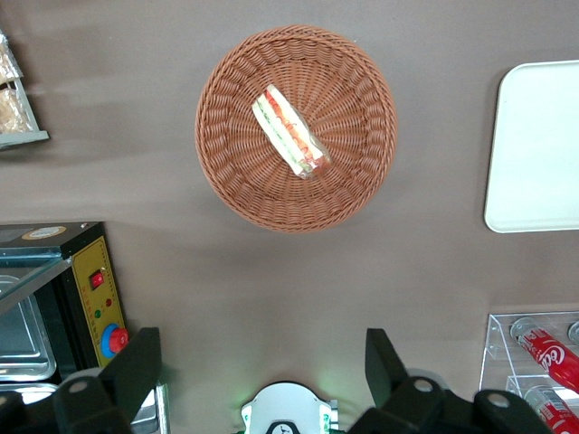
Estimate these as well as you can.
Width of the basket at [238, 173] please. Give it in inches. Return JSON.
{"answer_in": 11.4}
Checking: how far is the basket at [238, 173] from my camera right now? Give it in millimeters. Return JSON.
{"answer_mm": 573}
